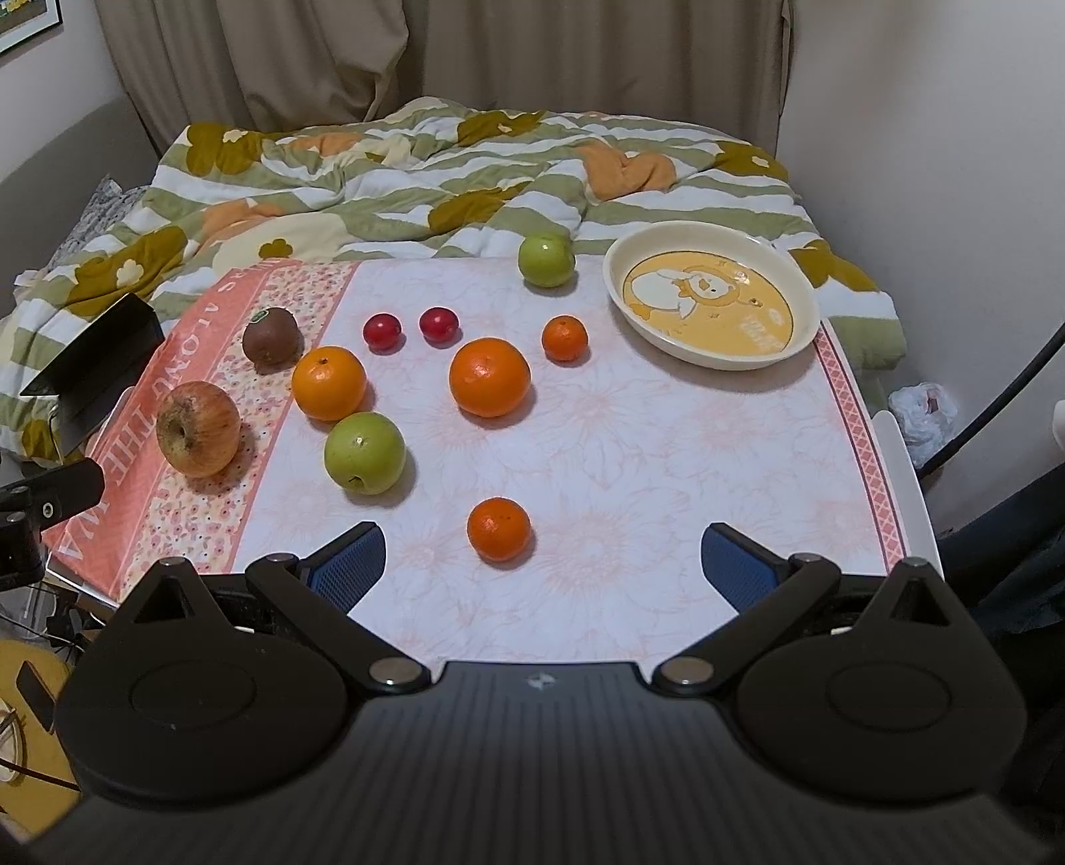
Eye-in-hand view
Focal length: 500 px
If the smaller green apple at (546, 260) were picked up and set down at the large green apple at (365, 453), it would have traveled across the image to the left.
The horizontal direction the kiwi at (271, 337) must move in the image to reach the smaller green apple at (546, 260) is right.
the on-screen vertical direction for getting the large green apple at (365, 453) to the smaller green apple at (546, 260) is up
